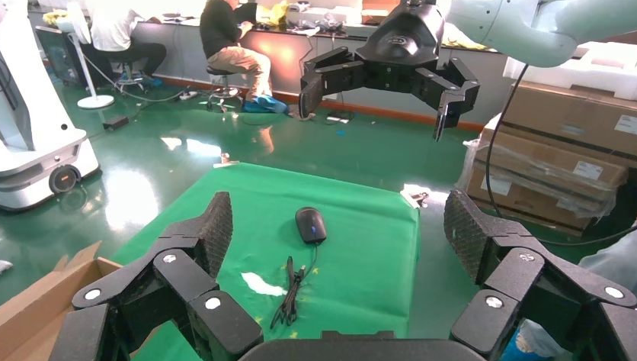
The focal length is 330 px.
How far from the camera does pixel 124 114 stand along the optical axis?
3292 mm

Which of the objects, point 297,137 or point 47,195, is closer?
point 47,195

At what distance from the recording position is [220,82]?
3852 millimetres

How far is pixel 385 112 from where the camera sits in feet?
11.256

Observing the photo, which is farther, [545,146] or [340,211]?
[545,146]

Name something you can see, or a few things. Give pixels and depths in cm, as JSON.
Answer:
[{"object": "mouse", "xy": [310, 224], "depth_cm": 71.6}]

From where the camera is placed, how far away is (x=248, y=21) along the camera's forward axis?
351.3 cm

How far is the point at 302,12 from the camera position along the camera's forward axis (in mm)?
3491

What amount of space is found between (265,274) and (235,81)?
3454 millimetres

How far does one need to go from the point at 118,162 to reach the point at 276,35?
6.464ft

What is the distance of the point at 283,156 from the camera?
2696 millimetres

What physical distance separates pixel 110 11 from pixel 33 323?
383.4 cm

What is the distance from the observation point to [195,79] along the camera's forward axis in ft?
13.063

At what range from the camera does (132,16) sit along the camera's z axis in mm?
3574

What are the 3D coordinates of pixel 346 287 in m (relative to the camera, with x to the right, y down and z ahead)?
(0.051, 0.198, 0.612)

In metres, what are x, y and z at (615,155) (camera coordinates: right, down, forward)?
(1.452, -0.123, 1.608)

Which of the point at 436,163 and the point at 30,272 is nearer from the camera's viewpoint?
the point at 30,272

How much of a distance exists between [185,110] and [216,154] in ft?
3.428
